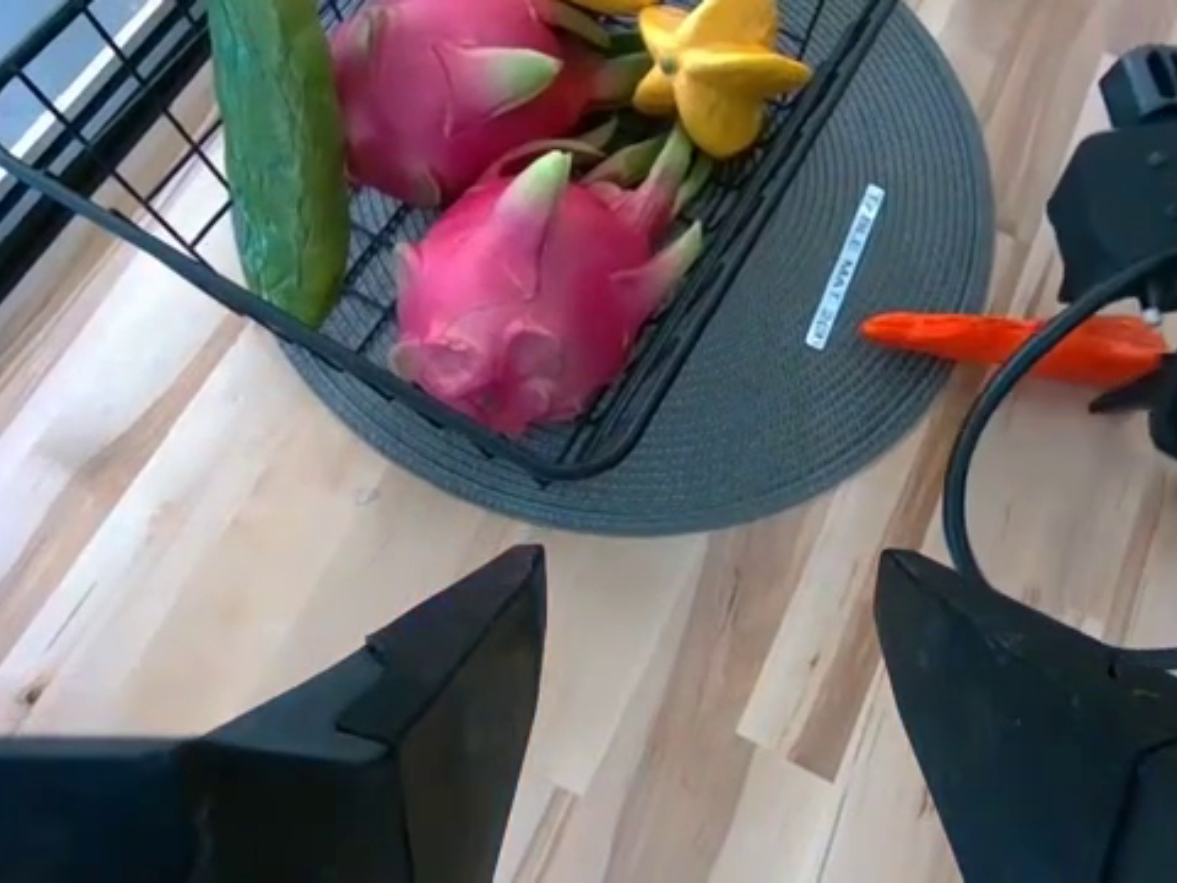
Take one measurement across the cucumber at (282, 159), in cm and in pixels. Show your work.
Real size ≈ 4.1 cm
Opposite edges: (226, 167), (345, 152)
Apparent size = √((345 − 226)² + (167 − 152)²) = 120 px
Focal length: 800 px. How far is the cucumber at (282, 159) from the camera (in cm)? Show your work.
Depth = focal length × real size / apparent size = 800 × 4.1 / 120 = 27.3 cm
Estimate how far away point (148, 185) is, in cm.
36.7
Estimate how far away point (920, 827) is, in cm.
32.0
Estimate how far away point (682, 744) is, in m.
0.321
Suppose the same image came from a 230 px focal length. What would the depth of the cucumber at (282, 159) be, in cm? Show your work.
Depth = focal length × real size / apparent size = 230 × 4.1 / 120 = 7.9 cm
